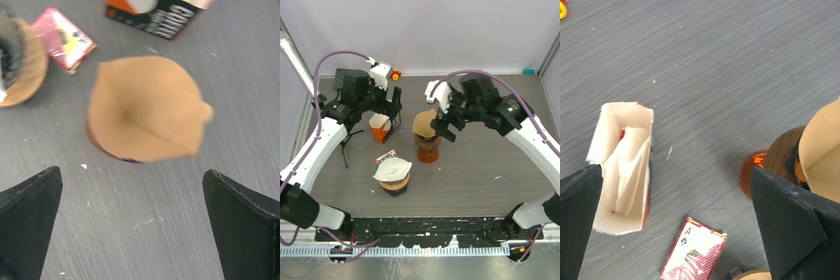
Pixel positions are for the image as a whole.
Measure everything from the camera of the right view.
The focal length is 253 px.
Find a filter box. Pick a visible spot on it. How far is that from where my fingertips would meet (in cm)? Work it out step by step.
Where the fingertips would meet: pixel (675, 171), depth ≈ 14.9 cm
Filter box: pixel (622, 166), depth ≈ 28.6 cm
Ahead = object depth - fingertip depth = 28.6 - 14.9 = 13.7 cm
Right of the fingertips ≈ -6.3 cm
Down from the fingertips ≈ 1.0 cm
Straight-line distance = √(ahead² + right² + down²) = √(13.7² + (-6.3)² + 1.0²) = 15.1 cm
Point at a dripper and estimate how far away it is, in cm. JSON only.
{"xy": [783, 154], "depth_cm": 27.0}
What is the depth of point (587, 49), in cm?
43.0
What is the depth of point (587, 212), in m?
0.127
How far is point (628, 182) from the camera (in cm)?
28.2
